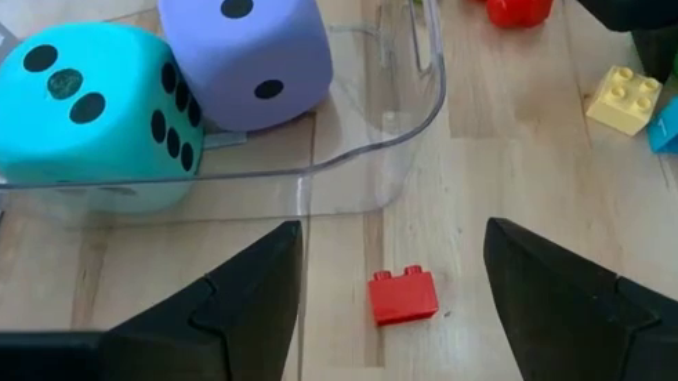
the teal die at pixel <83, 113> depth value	21 centimetres
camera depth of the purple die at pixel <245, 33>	22 centimetres
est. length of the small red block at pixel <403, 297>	3 centimetres
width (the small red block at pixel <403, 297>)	2 centimetres
